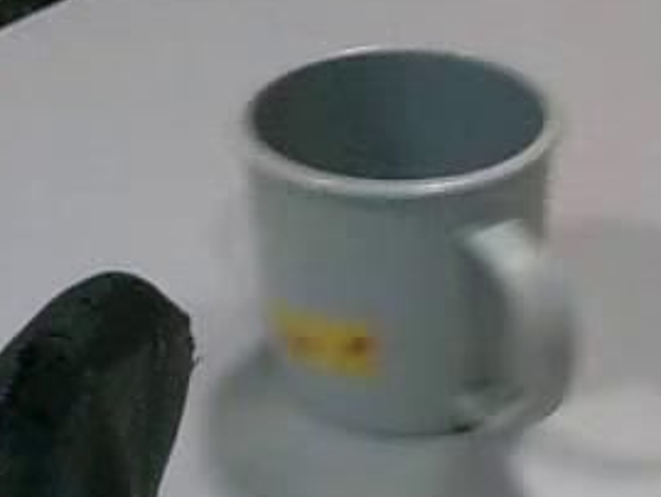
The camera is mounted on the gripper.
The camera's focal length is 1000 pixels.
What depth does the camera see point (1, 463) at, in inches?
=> roughly 2.8 in
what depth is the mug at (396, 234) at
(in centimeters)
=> roughly 22.2 cm
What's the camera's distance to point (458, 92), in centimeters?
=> roughly 27.4 cm
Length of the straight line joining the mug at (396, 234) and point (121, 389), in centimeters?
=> roughly 14.1 cm
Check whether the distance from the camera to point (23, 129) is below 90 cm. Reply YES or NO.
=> YES
